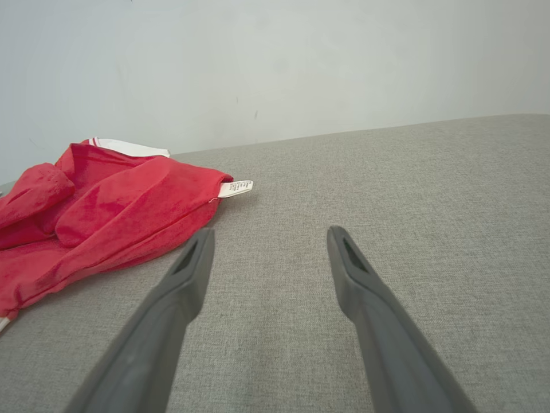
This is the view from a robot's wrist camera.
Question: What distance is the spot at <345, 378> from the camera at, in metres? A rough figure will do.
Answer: ~0.14 metres

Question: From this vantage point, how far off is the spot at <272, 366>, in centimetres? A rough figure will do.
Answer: ~15 centimetres

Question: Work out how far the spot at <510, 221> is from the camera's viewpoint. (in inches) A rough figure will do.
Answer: ~8 inches

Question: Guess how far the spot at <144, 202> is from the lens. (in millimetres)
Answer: ~225 millimetres

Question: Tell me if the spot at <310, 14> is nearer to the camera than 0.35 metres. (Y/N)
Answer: N

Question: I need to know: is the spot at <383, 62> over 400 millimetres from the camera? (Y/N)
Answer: Y

